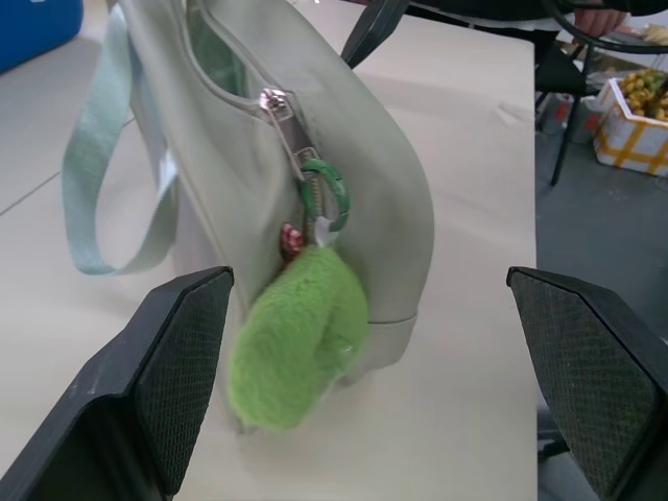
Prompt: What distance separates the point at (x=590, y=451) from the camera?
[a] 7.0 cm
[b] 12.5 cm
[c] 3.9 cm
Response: [a]

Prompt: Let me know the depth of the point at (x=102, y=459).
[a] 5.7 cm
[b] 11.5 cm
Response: [a]

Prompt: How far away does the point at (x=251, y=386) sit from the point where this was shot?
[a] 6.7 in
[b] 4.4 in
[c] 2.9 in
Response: [b]

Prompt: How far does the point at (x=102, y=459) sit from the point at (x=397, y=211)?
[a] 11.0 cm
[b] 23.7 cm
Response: [a]

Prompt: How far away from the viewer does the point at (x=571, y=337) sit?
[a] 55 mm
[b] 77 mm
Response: [b]

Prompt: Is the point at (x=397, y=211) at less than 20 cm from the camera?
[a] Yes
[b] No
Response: [a]

